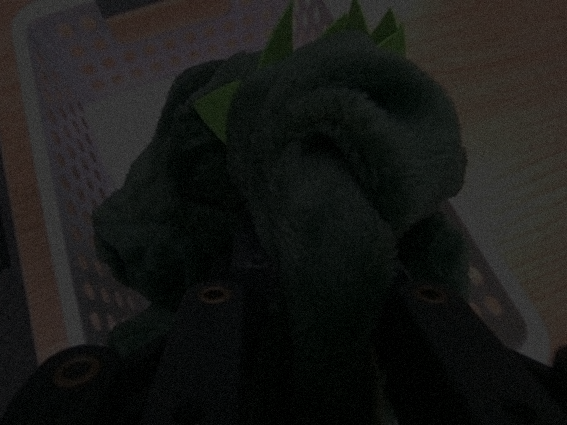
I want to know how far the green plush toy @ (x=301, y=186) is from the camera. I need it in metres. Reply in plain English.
Measured from the camera, the green plush toy @ (x=301, y=186) is 0.069 metres away.
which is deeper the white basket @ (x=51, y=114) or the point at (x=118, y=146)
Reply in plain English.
Comparing the point at (x=118, y=146) and the white basket @ (x=51, y=114), the more distant object is the point at (x=118, y=146).
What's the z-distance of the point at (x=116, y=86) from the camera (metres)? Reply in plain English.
The camera is separated from the point at (x=116, y=86) by 0.264 metres.
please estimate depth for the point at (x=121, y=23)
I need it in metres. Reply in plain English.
The scene depth at the point at (x=121, y=23) is 0.244 metres.
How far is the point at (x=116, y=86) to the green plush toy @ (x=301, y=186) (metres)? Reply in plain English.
Measured point to point, the point at (x=116, y=86) and the green plush toy @ (x=301, y=186) are 0.245 metres apart.
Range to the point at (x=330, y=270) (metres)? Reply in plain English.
The camera sees the point at (x=330, y=270) at a depth of 0.068 metres.
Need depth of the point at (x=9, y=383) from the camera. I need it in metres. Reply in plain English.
In this image, the depth of the point at (x=9, y=383) is roughly 0.733 metres.
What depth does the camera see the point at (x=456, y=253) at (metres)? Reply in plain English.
The point at (x=456, y=253) sits 0.094 metres from the camera.
